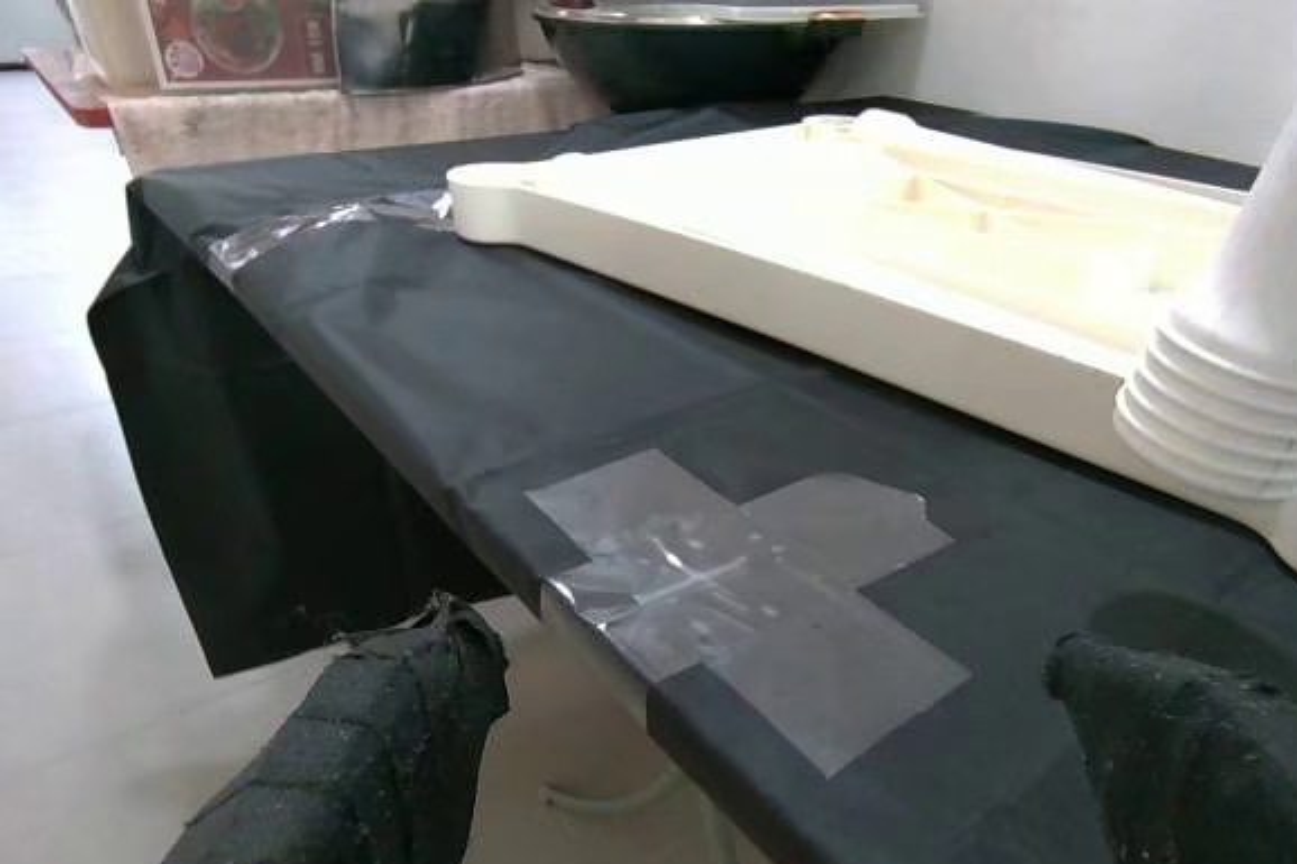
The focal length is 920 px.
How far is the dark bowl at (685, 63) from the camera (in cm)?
93.8
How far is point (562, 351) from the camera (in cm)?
39.7
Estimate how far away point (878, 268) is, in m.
0.43
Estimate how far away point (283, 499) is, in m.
0.82
